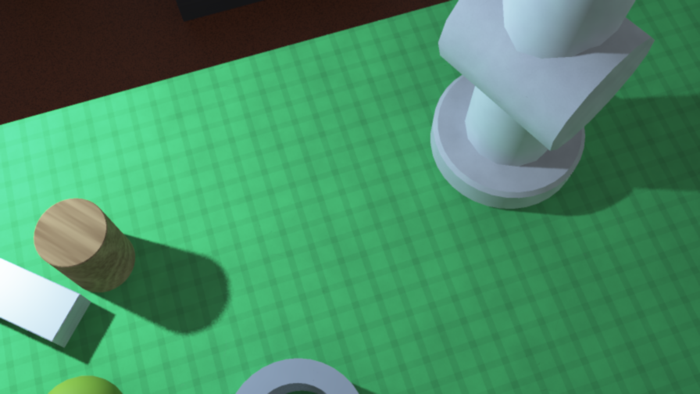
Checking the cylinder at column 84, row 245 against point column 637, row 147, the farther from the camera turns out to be point column 637, row 147.
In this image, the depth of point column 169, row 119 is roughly 72.0 centimetres.
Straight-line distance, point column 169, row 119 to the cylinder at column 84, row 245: 18.2 centimetres.
